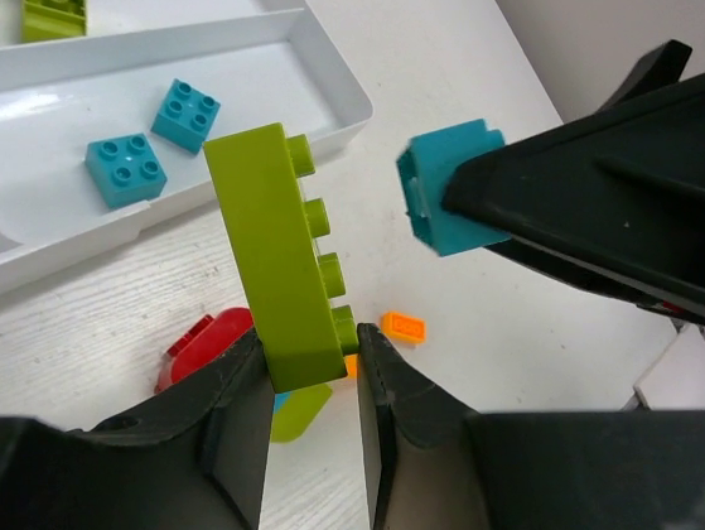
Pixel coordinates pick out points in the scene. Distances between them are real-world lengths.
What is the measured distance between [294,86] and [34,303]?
24.3cm

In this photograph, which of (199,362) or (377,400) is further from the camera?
(199,362)

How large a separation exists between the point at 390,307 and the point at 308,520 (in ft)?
0.507

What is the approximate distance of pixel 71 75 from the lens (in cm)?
28.5

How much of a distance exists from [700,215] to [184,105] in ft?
0.903

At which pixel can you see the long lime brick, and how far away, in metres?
[275,254], 0.120 metres

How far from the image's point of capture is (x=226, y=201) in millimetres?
116

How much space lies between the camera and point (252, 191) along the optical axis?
0.116 metres

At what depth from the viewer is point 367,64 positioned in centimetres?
45.0

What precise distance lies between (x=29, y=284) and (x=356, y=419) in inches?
7.94

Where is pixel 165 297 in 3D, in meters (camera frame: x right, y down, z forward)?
(-0.106, 0.018, 0.278)

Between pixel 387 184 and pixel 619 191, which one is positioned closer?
pixel 619 191

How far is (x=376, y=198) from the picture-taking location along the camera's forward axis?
397 mm

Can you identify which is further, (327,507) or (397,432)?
(327,507)

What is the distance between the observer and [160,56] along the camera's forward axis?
0.321m

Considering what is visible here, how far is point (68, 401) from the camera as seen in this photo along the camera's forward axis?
23.4cm

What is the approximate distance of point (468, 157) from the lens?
12.8 cm

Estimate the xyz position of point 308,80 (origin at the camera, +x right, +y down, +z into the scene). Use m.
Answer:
(-0.035, -0.148, 0.398)
